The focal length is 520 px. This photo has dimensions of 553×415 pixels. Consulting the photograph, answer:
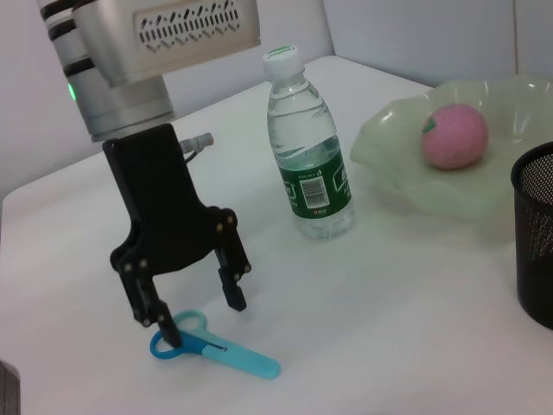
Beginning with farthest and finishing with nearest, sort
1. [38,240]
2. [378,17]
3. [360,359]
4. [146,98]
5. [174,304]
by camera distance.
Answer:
[378,17] → [38,240] → [174,304] → [360,359] → [146,98]

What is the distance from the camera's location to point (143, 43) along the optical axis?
28.8cm

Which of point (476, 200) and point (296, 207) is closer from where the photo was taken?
point (476, 200)

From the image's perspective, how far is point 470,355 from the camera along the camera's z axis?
355mm

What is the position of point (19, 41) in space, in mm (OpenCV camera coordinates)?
(-376, -239, 755)

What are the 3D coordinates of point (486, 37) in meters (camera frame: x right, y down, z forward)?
(0.230, -0.193, 0.596)

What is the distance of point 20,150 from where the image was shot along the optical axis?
0.821 meters

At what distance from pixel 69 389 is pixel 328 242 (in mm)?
256

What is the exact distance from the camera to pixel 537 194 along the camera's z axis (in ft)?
1.189

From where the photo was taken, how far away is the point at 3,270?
624 millimetres

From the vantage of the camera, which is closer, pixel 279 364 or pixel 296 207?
pixel 279 364

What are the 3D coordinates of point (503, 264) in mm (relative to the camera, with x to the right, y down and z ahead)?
(174, 44, 415)

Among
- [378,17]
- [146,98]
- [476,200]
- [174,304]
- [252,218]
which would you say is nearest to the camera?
[146,98]

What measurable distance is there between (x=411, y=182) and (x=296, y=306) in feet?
0.616

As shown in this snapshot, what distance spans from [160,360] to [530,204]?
0.302m

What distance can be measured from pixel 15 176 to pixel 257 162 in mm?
419

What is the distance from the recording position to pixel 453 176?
0.525 m

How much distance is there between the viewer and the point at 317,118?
44.2 centimetres

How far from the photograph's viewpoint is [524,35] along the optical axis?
54.7cm

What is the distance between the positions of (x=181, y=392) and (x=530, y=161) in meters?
0.298

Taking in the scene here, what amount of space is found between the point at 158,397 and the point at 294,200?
0.663 feet

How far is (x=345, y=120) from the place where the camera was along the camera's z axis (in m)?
0.711

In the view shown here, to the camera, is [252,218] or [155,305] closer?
[155,305]
